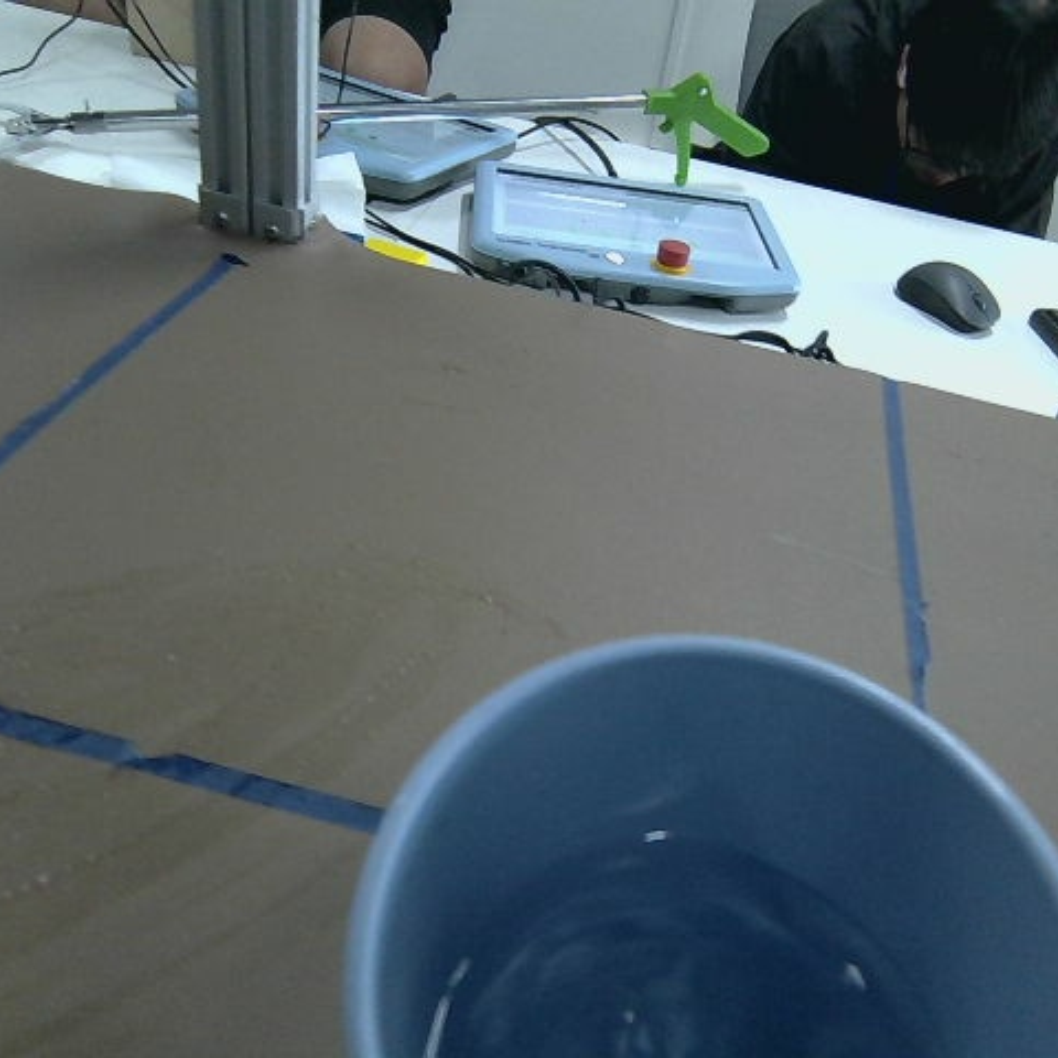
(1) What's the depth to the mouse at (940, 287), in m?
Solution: Around 0.973 metres.
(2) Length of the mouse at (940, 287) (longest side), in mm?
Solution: About 94 millimetres.
